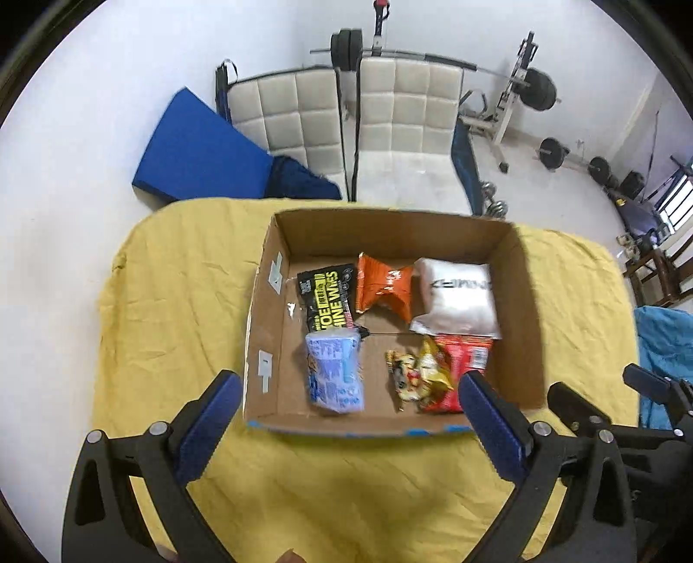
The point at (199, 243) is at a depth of 42.4 cm.
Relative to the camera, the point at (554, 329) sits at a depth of 36.9 cm.
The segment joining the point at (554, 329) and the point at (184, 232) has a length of 71.2 cm.
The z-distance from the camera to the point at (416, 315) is 36.4 cm.
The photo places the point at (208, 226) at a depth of 44.3 cm.
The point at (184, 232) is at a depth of 43.1 cm.
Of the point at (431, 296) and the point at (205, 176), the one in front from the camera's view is the point at (431, 296).
